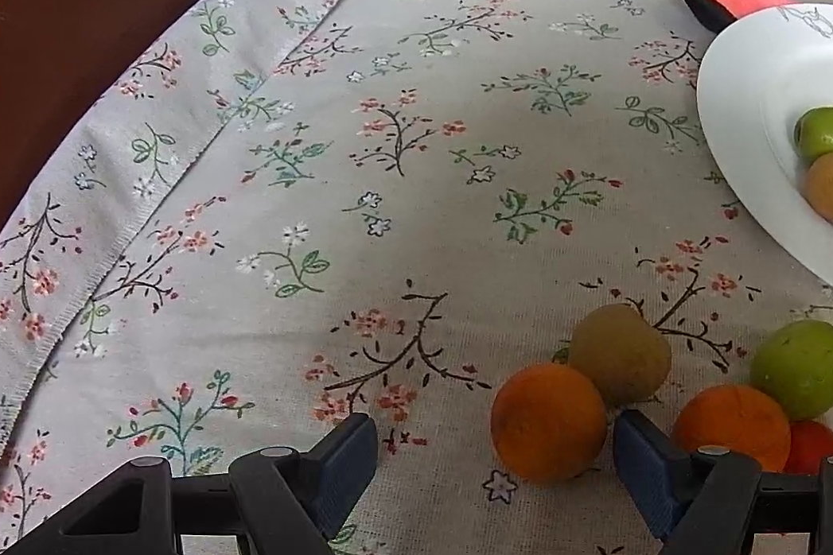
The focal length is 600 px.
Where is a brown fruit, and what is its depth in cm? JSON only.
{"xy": [617, 353], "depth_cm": 16.1}
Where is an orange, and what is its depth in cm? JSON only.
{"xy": [548, 423], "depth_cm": 14.7}
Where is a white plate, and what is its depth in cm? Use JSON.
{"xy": [760, 67], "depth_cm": 25.7}
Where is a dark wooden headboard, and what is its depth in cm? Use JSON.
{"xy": [21, 12], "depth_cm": 17.4}
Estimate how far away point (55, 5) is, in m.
0.193
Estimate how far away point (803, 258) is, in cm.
19.6
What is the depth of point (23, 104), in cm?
18.9
